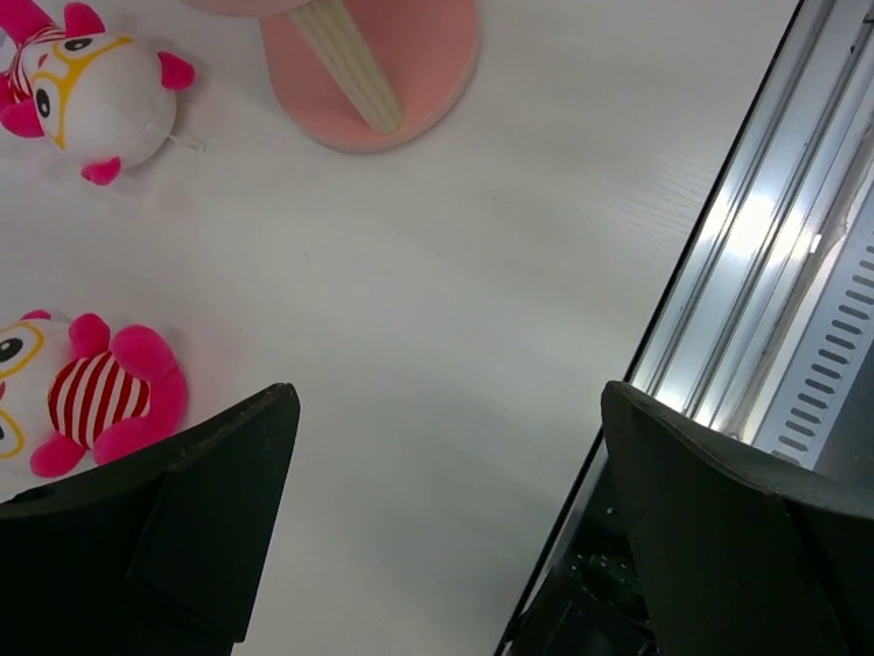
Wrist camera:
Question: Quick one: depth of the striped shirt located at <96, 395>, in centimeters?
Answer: 40.9 cm.

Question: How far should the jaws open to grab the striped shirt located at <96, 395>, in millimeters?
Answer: 68 mm.

